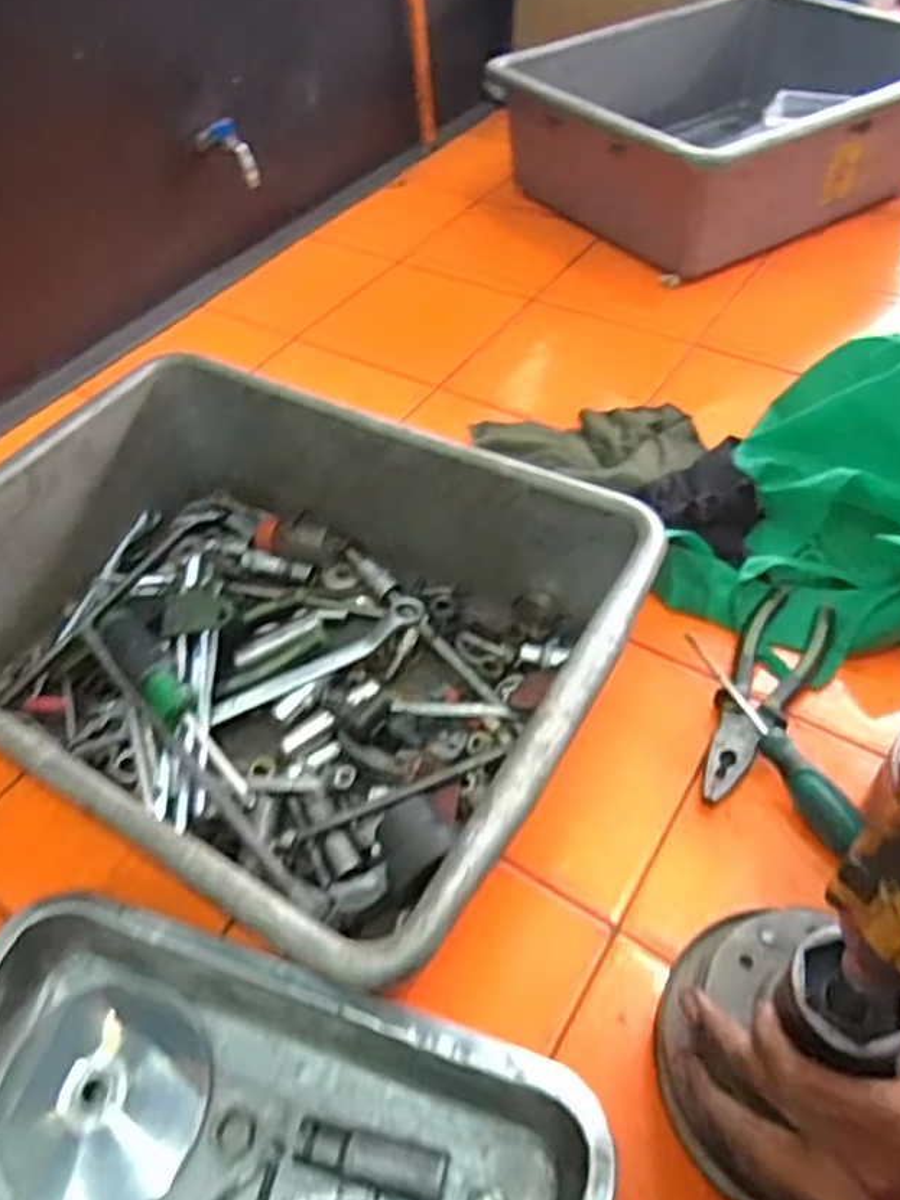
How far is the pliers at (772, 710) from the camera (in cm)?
62.9
